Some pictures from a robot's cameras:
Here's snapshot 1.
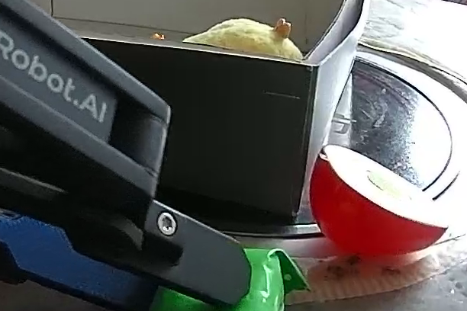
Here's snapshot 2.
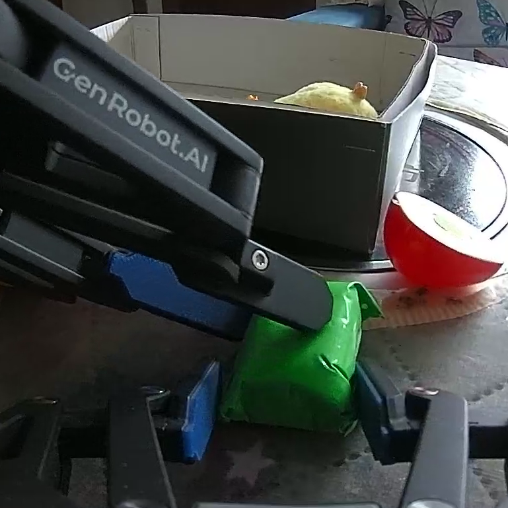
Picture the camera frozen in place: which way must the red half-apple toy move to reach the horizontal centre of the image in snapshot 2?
Left.
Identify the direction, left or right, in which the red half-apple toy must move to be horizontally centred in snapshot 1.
Left.
